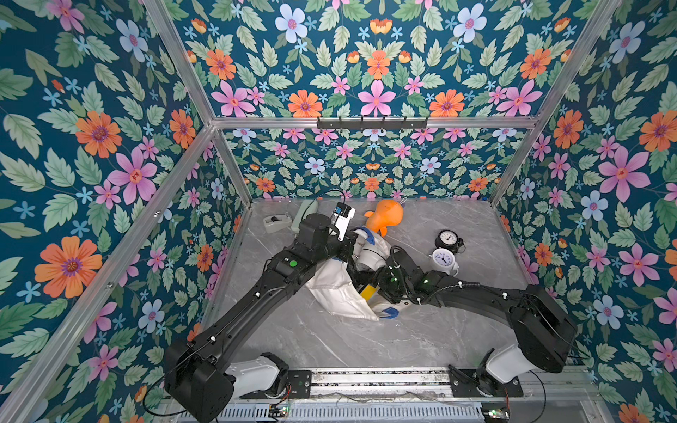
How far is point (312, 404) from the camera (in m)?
0.727
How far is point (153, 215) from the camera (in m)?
0.678
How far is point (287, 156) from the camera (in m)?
1.085
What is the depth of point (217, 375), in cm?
39.9
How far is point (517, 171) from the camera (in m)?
1.099
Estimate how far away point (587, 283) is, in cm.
78.4
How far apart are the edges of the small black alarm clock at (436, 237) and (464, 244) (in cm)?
12.0
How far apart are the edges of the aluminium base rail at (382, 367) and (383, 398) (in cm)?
7.9
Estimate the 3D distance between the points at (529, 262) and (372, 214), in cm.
66.1
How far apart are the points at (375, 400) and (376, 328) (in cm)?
20.1
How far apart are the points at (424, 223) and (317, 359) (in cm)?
68.8
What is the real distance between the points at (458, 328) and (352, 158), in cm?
76.1
